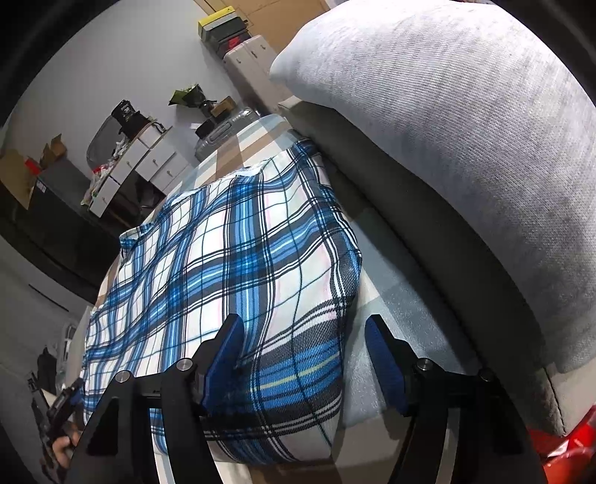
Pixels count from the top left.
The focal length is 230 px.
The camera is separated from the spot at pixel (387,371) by 8.1 centimetres.
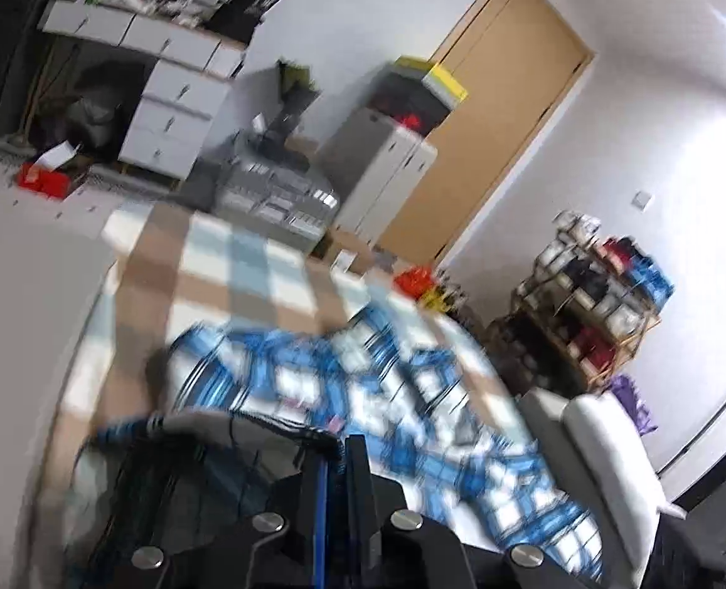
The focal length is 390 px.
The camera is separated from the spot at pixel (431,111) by 172.1 centimetres.
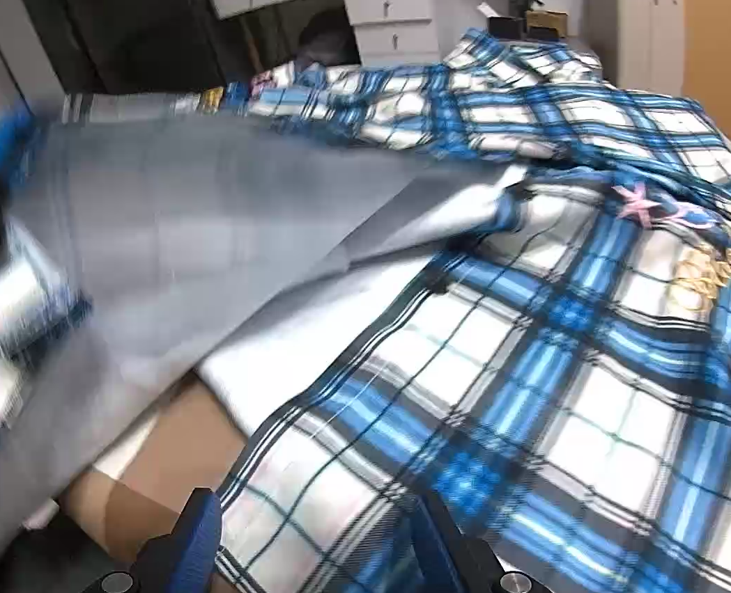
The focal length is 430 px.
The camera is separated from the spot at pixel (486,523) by 12.5 centimetres.
